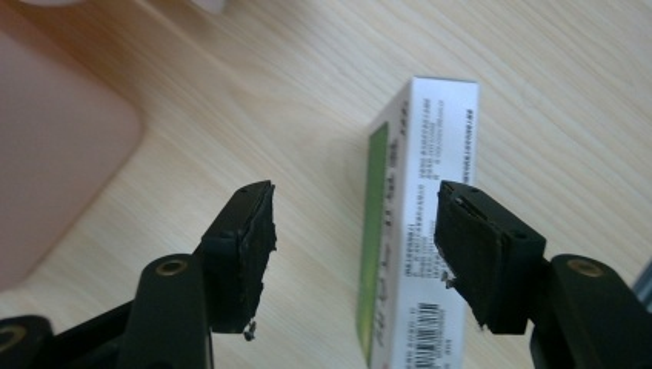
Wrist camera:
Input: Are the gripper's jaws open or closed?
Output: The gripper's jaws are open.
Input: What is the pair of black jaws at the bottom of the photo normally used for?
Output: They are used for gripping and picking up objects.
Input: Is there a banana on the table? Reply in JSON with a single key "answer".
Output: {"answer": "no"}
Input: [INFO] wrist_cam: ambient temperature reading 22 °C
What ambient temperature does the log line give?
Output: 22 °C
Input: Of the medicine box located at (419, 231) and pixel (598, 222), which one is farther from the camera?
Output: Pixel (598, 222)
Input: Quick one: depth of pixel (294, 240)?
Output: 22.6 cm
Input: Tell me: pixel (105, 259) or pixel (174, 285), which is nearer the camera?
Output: Pixel (174, 285)
